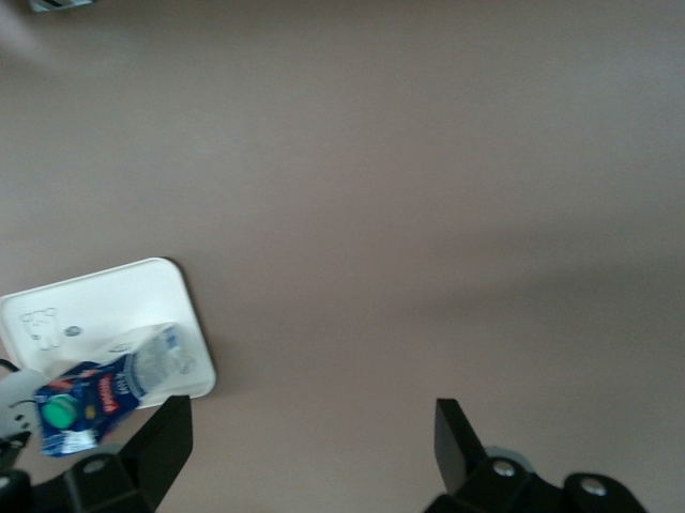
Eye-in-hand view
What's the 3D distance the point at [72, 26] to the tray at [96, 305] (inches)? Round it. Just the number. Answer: 15
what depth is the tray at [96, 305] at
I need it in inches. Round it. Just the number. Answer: 24
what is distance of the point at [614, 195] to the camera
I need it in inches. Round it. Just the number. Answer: 21
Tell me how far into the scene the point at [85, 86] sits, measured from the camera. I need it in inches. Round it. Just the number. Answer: 22
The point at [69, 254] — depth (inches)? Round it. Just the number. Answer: 24
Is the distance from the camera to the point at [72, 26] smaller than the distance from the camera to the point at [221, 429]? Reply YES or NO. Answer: YES
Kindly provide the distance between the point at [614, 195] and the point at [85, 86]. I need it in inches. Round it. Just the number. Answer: 28
